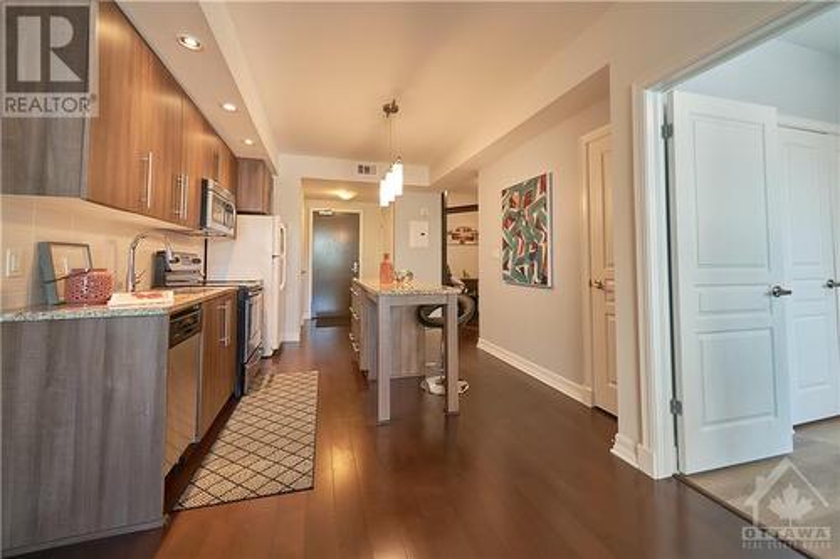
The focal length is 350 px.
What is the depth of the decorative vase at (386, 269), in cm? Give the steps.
Endpoints: (385, 252), (386, 285)
Real size ≈ 31.5 cm
Size in the image = √((386 − 385)² + (285 − 252)²) = 33 px
Distance = focal length × real size ÷ size in the image = 350 × 31.5 ÷ 33 = 334.1 cm
